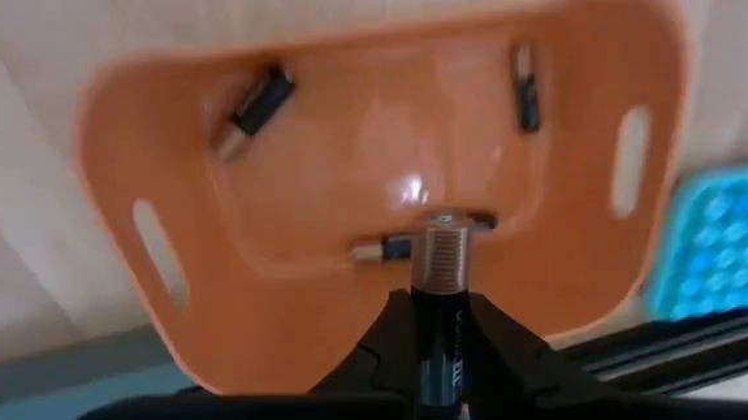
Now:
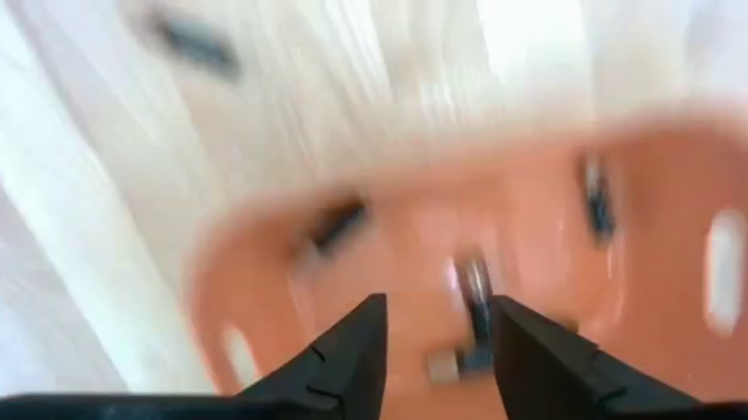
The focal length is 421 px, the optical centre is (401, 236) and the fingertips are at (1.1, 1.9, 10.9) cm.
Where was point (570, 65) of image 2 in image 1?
out of view
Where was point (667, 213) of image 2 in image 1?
[588, 108]
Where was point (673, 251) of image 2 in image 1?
[588, 147]
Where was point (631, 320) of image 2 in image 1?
[546, 216]
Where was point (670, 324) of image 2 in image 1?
[578, 218]
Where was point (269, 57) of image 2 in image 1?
out of view
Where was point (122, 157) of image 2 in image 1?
out of view
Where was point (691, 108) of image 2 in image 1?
out of view
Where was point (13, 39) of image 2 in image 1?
out of view
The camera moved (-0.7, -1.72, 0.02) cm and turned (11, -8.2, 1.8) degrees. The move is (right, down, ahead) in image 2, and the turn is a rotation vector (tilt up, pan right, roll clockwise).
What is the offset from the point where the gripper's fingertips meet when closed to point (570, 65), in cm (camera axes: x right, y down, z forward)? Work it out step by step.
Match in image 1: out of view, so can't triangulate
Depth ≈ 19.9 cm
Right of the camera ≈ 8.1 cm
Down from the camera ≈ -8.2 cm
Offset = (right, down, depth) − fingertips = (8.1, -8.2, 19.9) − (1.1, 1.9, 10.9) = (7.0, -10.1, 9.0) cm
Is that point where the fingertips would close? no
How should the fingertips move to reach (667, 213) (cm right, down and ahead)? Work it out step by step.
Match in image 1: (588, 108)
Lens distortion: small
Without the rotation = (588, 108) rotated by (-11, 8.2, -1.8) degrees = (653, 179)
Disparity in y = 179 − 213 = -34 px
Pixels from centre = 179 − 236 = -57 px
Depth = (focal length × move down − pixels from centre × move ahead) ÷ disparity = (421 × (-1.72) − (-57) × 0.02) ÷ (-34) = (-724.12 − (-1.14)) ÷ (-34) = -722.98 ÷ (-34) = 21.3 cm
Right of the camera ≈ 13.7 cm
Down from the camera ≈ -1.2 cm
Offset = (right, down, depth) − fingertips = (13.7, -1.2, 21.3) − (1.1, 1.9, 10.9) = (12.6, -3.1, 10.4) cm
Is that point where the fingertips would close? no
